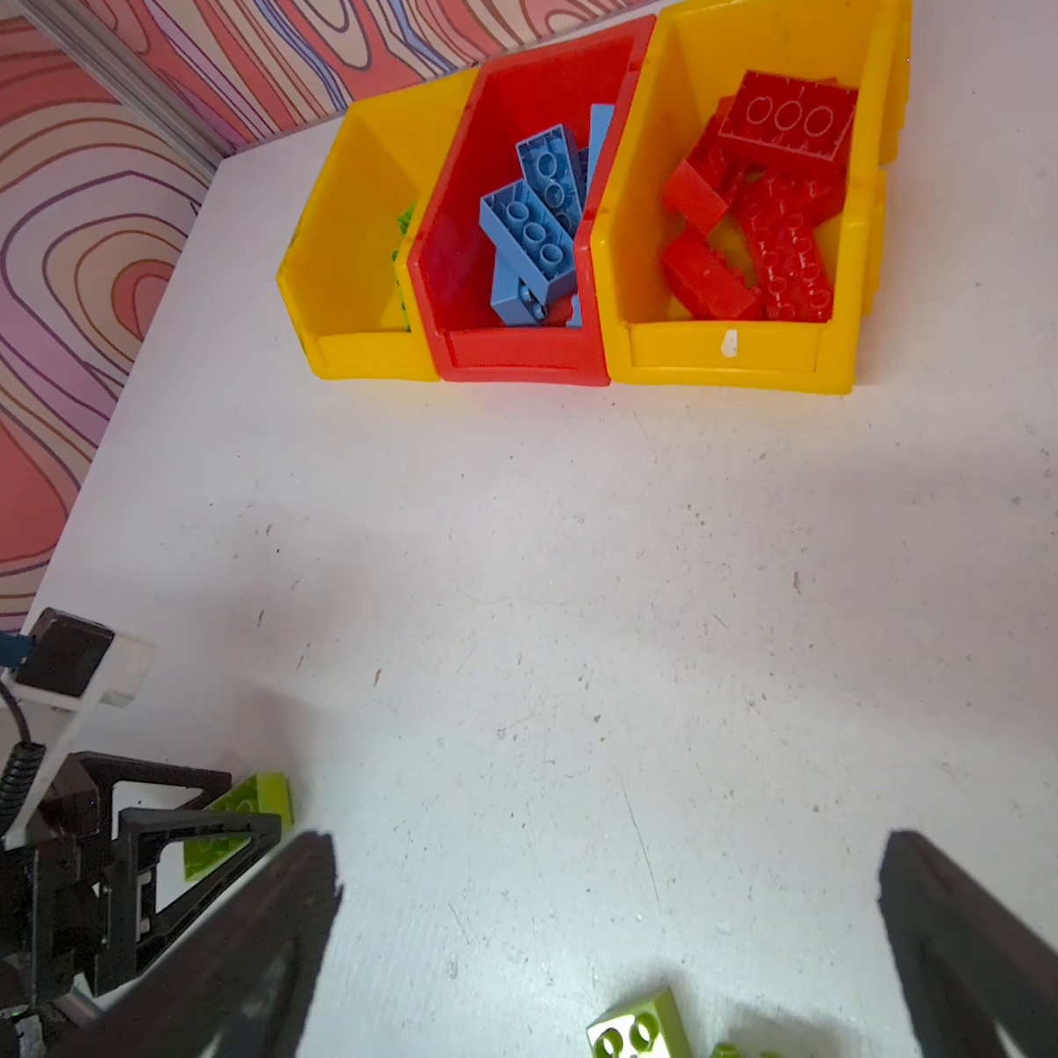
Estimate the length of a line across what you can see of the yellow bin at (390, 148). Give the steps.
True span ≈ 18.6 cm
Edge pixels: (352, 377), (386, 93)
Apparent span = sqrt((386 - 352)^2 + (377 - 93)^2) = 286 px
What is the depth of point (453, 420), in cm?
39.5
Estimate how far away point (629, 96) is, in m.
0.303
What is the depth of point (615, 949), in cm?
25.4
